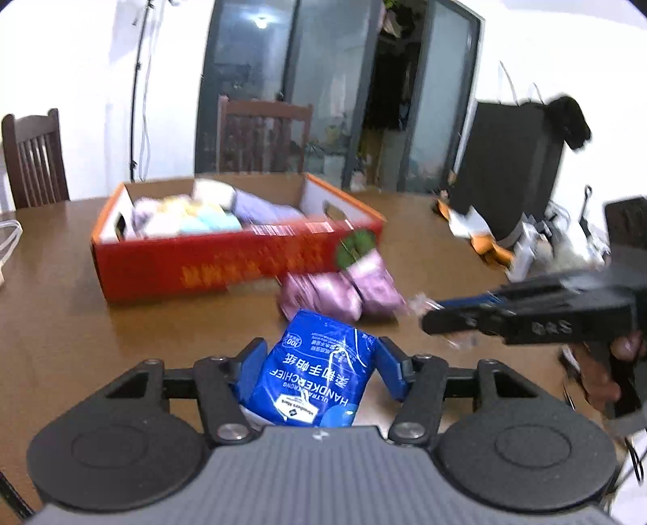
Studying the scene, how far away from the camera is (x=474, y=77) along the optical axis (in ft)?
7.082

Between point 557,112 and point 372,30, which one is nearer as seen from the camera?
point 557,112

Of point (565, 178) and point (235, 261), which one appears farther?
point (565, 178)

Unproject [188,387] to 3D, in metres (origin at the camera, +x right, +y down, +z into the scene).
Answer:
(-0.044, 0.039, 0.087)

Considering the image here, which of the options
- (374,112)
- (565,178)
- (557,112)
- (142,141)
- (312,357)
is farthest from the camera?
(374,112)

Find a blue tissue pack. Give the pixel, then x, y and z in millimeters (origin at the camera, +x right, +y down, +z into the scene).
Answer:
(313,376), at (-4, 48, 129)

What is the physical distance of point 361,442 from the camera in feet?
0.187

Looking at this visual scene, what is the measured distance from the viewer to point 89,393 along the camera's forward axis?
163 mm

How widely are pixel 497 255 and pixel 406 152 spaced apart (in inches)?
87.84

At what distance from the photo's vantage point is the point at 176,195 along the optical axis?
1.426 ft

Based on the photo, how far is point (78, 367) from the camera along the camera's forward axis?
17.8 centimetres

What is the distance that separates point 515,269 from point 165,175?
1.896m

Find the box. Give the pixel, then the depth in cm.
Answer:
(227, 263), 29.0 cm

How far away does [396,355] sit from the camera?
11.7cm

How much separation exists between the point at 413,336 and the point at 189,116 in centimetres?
184.4

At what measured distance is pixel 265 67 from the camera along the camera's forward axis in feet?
5.515

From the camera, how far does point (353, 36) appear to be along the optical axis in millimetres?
1745

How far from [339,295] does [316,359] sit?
13.8cm

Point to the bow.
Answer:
(340, 289)

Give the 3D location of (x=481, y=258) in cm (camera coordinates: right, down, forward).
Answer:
(29.4, -2.1, 50.5)
